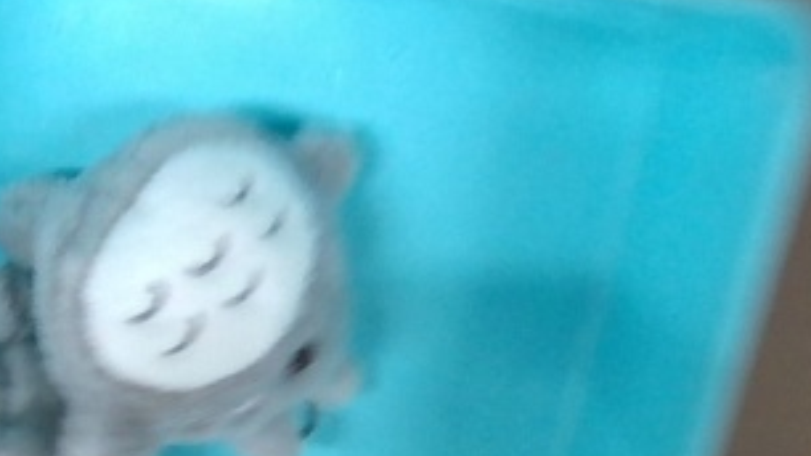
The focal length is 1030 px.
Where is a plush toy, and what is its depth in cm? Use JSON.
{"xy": [184, 261], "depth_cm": 26.7}
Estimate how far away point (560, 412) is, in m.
0.351
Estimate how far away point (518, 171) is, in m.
0.323
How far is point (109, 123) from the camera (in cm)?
31.8
